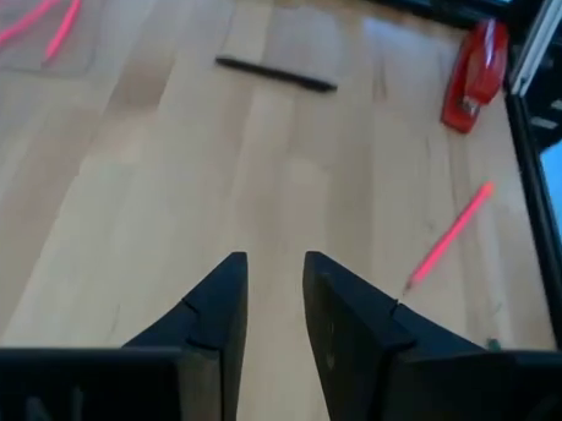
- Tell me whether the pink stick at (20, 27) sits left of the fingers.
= yes
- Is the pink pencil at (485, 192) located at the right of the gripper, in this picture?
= yes
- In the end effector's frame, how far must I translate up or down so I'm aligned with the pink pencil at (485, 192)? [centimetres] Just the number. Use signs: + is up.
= -8.1
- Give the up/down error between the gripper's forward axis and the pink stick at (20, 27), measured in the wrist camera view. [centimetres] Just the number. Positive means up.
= 9.0
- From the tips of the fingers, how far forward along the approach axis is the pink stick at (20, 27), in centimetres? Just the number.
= 36.2
